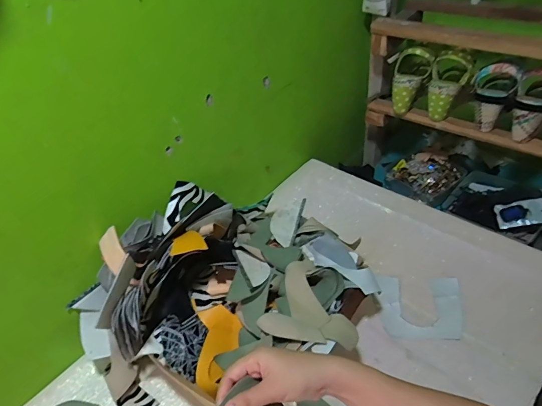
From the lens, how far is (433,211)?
2.670 ft

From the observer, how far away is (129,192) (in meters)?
0.645

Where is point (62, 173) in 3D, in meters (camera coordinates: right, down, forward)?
(-0.289, -0.041, 0.537)

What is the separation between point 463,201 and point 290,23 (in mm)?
579

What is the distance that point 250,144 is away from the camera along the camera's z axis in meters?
0.830

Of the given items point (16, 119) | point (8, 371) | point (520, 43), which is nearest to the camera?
point (16, 119)

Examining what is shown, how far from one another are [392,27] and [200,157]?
485 mm

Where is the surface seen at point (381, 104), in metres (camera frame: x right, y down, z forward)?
(0.271, -0.243, 0.981)

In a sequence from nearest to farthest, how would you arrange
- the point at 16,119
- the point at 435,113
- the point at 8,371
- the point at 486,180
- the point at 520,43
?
1. the point at 16,119
2. the point at 8,371
3. the point at 520,43
4. the point at 435,113
5. the point at 486,180

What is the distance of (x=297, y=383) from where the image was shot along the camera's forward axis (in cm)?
39.0

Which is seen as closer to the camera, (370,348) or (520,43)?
(370,348)

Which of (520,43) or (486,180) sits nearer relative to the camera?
(520,43)

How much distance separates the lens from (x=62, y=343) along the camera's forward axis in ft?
2.045

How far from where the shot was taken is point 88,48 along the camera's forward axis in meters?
0.498

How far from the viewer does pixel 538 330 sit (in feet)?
2.117

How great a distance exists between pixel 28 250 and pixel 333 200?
0.604m

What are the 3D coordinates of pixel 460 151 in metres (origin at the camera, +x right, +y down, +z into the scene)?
(0.565, -0.154, 1.196)

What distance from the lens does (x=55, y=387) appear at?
2.117ft

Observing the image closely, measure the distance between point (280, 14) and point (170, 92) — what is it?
0.989 ft

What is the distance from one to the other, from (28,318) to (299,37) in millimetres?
715

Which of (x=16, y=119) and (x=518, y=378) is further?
(x=518, y=378)

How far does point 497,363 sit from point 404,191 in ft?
1.606

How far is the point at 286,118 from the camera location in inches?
35.41
